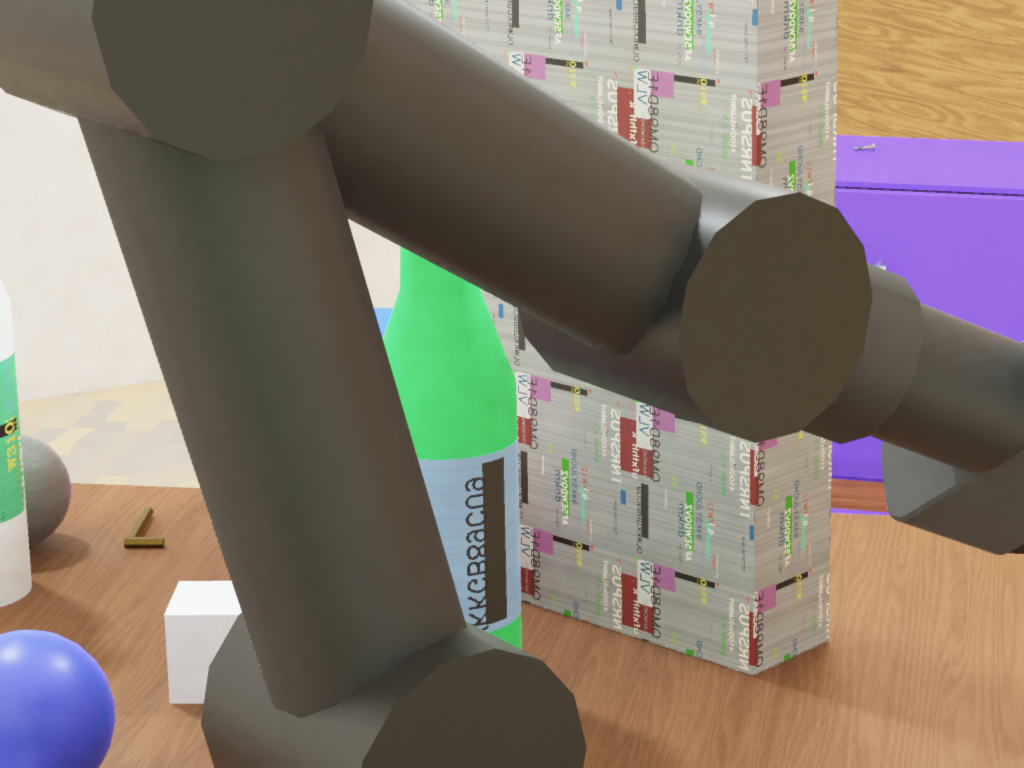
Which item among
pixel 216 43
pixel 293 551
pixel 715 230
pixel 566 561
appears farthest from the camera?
pixel 566 561

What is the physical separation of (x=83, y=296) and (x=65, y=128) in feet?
1.006

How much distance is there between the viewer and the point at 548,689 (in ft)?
2.377

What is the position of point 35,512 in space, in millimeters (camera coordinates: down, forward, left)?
(62, 1278, 228)

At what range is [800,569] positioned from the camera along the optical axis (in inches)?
44.91

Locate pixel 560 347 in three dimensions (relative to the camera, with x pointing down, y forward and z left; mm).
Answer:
(-11, 826, -15)

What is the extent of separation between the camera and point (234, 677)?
29.41 inches

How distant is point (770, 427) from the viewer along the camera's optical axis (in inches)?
31.45

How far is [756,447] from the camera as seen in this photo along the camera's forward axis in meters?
1.102

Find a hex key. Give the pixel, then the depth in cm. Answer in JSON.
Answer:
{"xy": [138, 530], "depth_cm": 131.3}

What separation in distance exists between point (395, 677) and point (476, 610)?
368 millimetres

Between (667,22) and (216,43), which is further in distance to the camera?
(667,22)

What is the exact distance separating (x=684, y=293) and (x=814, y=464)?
37.9 cm

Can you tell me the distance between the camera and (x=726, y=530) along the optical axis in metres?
1.122

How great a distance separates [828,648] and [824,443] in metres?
0.093

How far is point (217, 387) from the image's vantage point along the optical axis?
673mm

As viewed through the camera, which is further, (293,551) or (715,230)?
(715,230)

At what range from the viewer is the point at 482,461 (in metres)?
1.056
